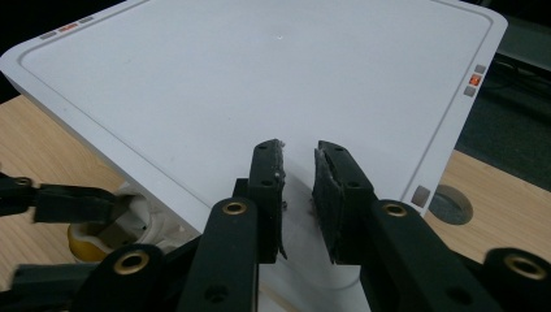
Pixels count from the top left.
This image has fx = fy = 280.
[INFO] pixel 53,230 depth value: 277 mm.
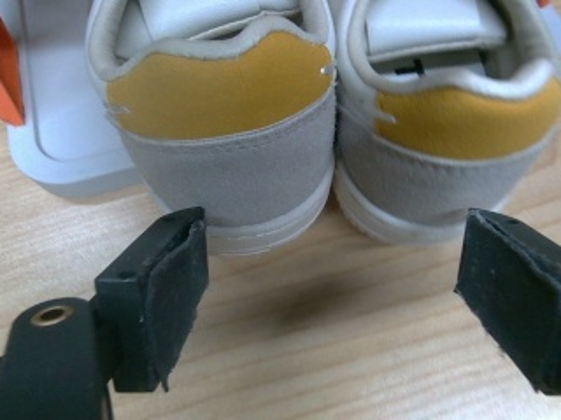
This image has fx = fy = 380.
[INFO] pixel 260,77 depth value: 66 mm.
